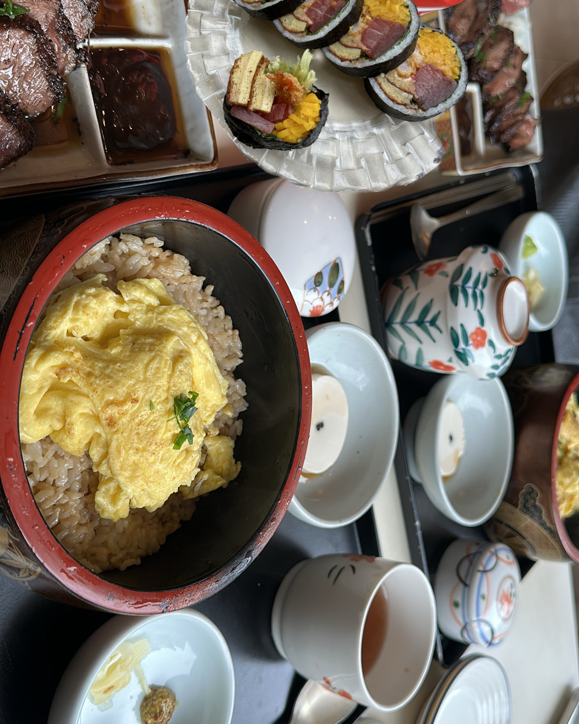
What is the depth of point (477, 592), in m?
0.423
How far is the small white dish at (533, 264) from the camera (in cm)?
49.8
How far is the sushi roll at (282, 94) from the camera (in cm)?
31.5
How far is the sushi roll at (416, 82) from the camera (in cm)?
37.0
